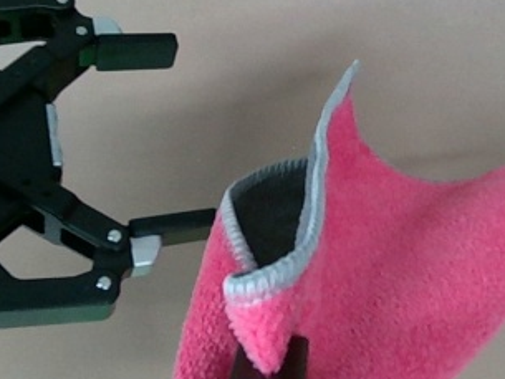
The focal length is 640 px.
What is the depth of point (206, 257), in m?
0.18
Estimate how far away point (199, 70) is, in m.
0.51
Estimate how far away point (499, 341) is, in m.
0.46
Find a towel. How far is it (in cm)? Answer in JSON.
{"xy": [431, 257], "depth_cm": 21.0}
